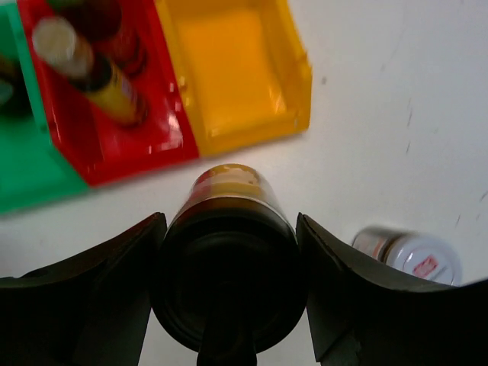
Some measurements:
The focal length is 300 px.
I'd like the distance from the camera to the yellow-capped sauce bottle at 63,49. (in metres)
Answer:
Depth: 0.191 m.
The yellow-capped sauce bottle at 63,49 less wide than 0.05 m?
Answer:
yes
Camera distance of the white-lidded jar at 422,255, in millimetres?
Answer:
The depth is 251 mm.
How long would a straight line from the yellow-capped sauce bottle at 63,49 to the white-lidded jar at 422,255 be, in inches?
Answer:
About 12.3 in.
